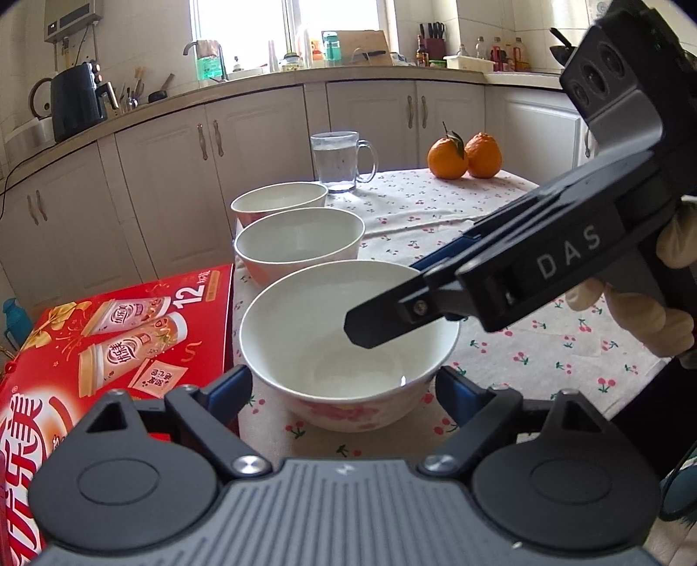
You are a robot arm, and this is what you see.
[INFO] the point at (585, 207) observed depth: 6.5 centimeters
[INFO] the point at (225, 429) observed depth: 7.2 centimeters
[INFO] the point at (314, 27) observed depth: 131.4 centimeters
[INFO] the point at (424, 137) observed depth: 126.7 centimeters
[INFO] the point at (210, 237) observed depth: 123.3 centimeters
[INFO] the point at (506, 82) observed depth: 101.1 centimeters
